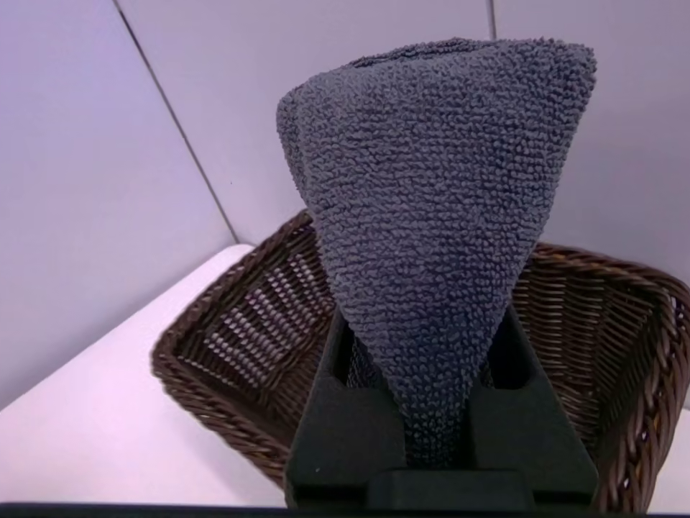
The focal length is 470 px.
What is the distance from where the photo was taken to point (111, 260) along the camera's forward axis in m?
0.542

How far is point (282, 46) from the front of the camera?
34.5 cm

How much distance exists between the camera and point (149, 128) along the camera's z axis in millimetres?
529

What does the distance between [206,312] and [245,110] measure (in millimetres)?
193

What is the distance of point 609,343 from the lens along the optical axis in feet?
0.882

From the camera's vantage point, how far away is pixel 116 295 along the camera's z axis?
55.6 cm

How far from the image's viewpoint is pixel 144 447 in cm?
39.7

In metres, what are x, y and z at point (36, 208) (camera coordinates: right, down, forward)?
(-0.307, -0.051, 0.480)

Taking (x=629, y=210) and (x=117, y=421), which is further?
(x=117, y=421)

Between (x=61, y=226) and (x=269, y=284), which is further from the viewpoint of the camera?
(x=61, y=226)

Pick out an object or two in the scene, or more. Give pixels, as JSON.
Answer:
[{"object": "dark grey rolled towel", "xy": [430, 216]}]

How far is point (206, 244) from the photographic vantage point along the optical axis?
0.611 metres

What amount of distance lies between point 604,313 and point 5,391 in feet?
1.885

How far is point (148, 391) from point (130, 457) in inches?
2.78

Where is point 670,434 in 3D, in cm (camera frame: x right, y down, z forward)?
(13.4, 7.2, 18.3)

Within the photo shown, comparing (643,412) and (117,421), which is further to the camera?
(117,421)

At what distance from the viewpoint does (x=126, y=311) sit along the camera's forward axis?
569 millimetres

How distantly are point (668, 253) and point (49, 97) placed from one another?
0.529 m
